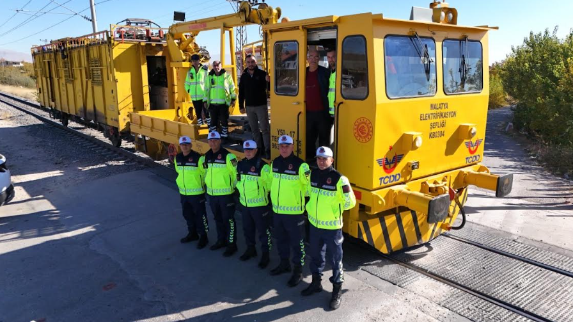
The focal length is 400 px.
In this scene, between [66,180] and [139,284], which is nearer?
[139,284]

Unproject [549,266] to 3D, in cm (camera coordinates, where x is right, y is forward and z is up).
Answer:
(339, 519, -136)

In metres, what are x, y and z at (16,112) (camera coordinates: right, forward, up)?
(-14.58, 21.78, 2.59)

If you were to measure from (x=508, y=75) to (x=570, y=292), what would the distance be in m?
17.2

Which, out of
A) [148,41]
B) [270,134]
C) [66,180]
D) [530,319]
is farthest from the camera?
[148,41]

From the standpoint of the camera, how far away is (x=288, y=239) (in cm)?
515

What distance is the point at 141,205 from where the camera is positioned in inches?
311

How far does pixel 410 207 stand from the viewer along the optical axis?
4758 mm

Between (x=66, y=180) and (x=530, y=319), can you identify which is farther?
(x=66, y=180)

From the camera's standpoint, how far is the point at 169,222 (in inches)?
278

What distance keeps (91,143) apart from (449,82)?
12.3 m

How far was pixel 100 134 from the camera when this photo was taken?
50.8ft

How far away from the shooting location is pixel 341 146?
199 inches

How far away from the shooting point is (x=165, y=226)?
685 centimetres

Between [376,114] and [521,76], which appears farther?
[521,76]

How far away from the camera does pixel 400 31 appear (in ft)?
15.5

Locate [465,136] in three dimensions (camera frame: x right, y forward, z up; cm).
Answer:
(245, 552, 34)

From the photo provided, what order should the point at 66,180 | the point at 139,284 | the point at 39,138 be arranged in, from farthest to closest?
the point at 39,138 > the point at 66,180 > the point at 139,284

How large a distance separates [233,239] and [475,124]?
3806 mm

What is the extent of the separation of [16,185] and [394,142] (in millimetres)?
8987

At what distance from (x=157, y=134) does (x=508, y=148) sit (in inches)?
427

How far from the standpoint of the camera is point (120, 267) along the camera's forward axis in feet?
17.9

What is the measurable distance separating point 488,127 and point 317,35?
50.3 ft
